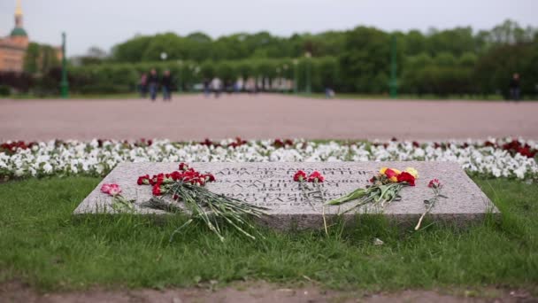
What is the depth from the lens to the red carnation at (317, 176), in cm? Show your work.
Edge pixels: (307, 178), (324, 178)
Physical span parallel to the image plane ≈ 14.9 cm
Apparent span = 324 - 307 = 17 px
Focal length ≈ 600 px
Depth = focal length * physical span / apparent span = 600 * 14.9 / 17 = 525.9 cm
